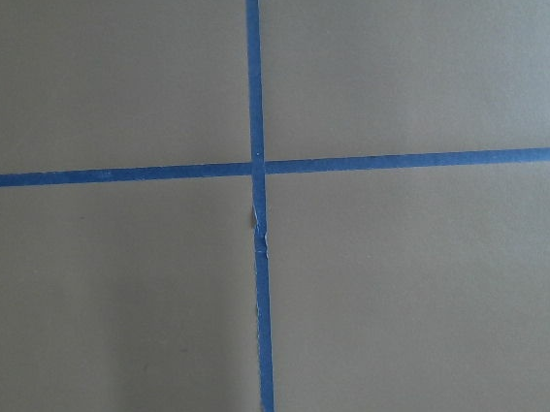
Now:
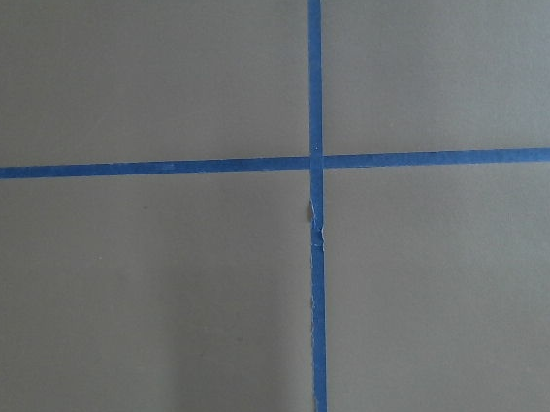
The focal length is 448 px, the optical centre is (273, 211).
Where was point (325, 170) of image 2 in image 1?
[267, 175]
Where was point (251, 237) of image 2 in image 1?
[194, 245]
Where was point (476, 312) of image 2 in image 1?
[417, 313]
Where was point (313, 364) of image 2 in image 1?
[259, 372]
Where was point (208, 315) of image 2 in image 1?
[150, 327]
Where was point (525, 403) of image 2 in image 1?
[466, 400]
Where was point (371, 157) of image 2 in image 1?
[312, 162]
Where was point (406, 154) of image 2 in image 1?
[347, 159]
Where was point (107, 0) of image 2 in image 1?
[37, 2]
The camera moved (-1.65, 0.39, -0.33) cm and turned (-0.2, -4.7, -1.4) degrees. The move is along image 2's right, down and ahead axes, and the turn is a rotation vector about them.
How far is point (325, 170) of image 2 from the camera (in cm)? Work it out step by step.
In image 1: (267, 175)
Lens distortion: small
Corrected for the turn = (267, 175) rotated by (0.2, 4.7, 1.4) degrees = (305, 174)
Disparity in x = 305 − 325 = -20 px
Pixels from centre = 305 − 273 = 32 px
Depth = (focal length × move right − pixels from centre × move ahead) / disparity = (448 × (-1.65) − 32 × (-0.33)) / (-20) = (-739.2 − (-10.56)) / (-20) = -728.64 / (-20) = 36.4 cm
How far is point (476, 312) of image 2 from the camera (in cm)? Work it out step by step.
In image 1: (417, 313)
Lens distortion: small
Corrected for the turn = (417, 313) rotated by (0.2, 4.7, 1.4) degrees = (456, 318)
Disparity in x = 456 − 476 = -20 px
Pixels from centre = 456 − 273 = 183 px
Depth = (focal length × move right − pixels from centre × move ahead) / disparity = (448 × (-1.65) − 183 × (-0.33)) / (-20) = (-739.2 − (-60.39)) / (-20) = -678.81 / (-20) = 33.9 cm
